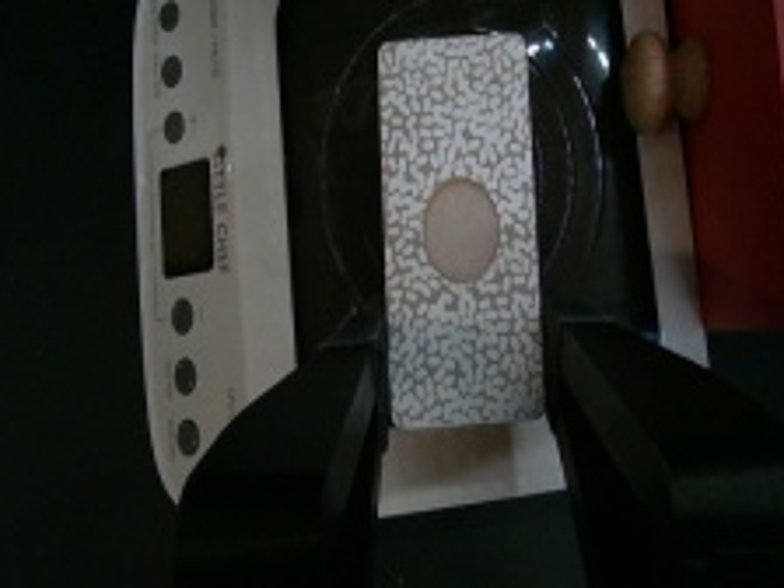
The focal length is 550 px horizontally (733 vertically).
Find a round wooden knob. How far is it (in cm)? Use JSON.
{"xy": [652, 82], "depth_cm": 15.6}
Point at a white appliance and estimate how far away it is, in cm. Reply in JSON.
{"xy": [236, 194], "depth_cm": 18.1}
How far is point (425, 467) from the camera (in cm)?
16.8
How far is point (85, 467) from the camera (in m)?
0.185
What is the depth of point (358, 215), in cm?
18.0
